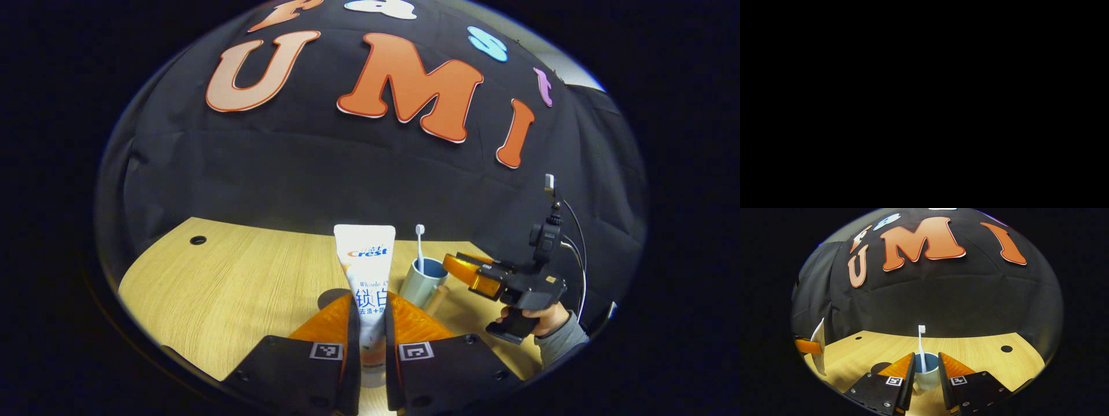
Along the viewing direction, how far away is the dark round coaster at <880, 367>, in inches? approximately 9.4 inches
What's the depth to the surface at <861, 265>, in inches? approximately 15.1 inches
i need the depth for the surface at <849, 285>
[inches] approximately 19.6 inches
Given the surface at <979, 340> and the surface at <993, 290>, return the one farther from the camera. the surface at <979, 340>
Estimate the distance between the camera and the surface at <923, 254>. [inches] approximately 11.0 inches
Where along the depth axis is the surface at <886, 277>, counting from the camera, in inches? approximately 14.7 inches
